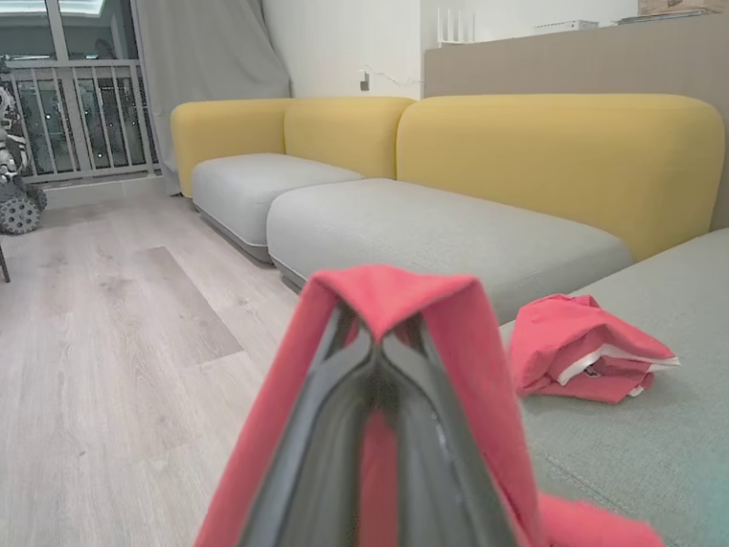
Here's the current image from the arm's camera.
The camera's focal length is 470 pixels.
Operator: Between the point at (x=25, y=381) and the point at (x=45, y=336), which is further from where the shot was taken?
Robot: The point at (x=45, y=336).
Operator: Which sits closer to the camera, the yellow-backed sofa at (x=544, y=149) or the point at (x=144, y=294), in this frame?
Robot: The yellow-backed sofa at (x=544, y=149).
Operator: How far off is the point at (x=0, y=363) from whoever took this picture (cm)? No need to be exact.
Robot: Around 141 cm.
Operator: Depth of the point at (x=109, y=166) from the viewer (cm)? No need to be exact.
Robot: Around 363 cm.
